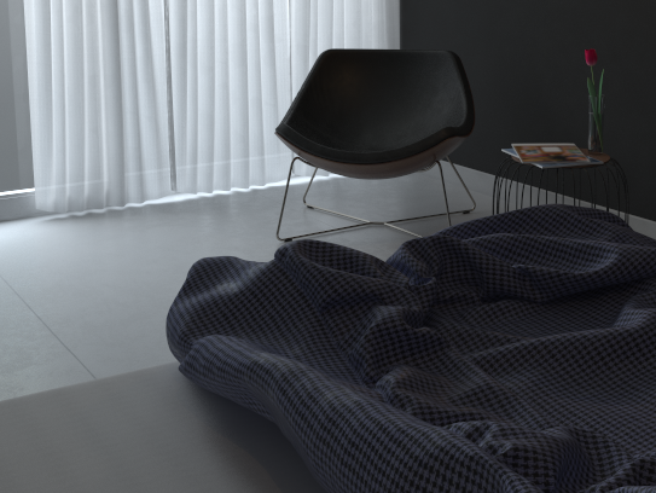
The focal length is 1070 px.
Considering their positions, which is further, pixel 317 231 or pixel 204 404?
pixel 317 231

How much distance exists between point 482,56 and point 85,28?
1744 mm

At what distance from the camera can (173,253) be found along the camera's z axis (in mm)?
4084

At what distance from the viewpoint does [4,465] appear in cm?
157

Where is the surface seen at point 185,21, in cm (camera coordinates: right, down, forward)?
(-63, -99, 464)

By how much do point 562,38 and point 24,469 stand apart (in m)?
3.23

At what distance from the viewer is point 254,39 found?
4.88 m

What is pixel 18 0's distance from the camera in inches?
175

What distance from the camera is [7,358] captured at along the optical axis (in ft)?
10.3

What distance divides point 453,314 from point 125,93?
3146 mm

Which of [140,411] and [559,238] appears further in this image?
[559,238]

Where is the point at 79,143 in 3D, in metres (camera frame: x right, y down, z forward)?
(-1.06, -0.44, 4.57)

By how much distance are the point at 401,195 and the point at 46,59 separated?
1.67 meters

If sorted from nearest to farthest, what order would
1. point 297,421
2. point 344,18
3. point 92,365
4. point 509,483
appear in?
point 509,483 → point 297,421 → point 92,365 → point 344,18

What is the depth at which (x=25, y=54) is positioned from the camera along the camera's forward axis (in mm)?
4514

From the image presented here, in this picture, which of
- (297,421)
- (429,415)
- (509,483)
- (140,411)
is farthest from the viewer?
(140,411)

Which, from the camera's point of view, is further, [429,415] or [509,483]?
[429,415]

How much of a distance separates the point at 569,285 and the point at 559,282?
17 millimetres

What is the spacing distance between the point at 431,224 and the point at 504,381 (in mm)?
2831

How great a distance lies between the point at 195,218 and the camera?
4569 mm

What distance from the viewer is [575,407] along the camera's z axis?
151cm

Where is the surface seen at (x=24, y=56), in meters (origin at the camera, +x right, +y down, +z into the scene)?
(-1.28, -0.80, 4.51)

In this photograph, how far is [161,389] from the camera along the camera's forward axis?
1.80 metres
